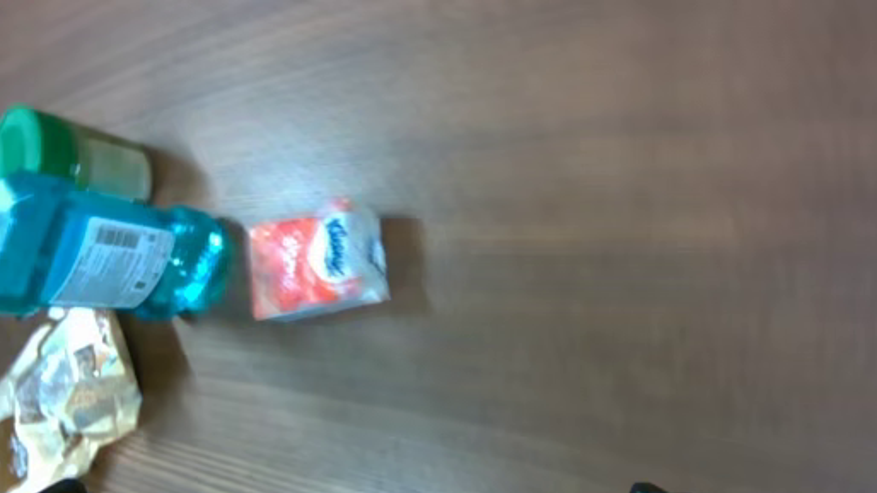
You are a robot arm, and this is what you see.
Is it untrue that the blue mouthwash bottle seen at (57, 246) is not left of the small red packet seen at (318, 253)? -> Yes.
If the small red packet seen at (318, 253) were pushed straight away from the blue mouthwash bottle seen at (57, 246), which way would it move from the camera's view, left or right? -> Right.
